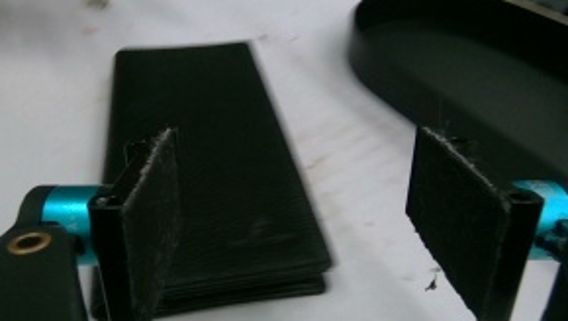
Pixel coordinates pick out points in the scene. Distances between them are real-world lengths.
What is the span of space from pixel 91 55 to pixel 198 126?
0.14 m

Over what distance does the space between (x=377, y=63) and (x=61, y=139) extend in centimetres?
19.4

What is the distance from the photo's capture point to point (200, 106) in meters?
0.24

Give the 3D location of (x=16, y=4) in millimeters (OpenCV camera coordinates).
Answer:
(-231, -134, 360)

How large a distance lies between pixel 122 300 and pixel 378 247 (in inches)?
5.53

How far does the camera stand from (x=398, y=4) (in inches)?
14.13

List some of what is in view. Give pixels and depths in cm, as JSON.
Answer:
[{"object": "wallet", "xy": [230, 143], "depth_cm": 21.4}]

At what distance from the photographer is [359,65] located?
29.2 cm

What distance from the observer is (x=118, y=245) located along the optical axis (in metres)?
0.07

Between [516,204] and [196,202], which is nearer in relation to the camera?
[516,204]

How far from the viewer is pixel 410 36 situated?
0.35 metres

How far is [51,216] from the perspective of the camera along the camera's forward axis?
7.9cm

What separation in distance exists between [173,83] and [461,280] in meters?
0.21

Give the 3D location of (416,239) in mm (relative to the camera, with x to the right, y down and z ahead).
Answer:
(61, 37, 200)

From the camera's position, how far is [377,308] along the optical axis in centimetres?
17.1

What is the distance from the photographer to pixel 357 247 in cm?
19.4

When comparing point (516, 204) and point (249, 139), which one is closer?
point (516, 204)

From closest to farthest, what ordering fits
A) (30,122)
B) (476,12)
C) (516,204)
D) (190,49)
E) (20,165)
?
(516,204)
(20,165)
(30,122)
(190,49)
(476,12)
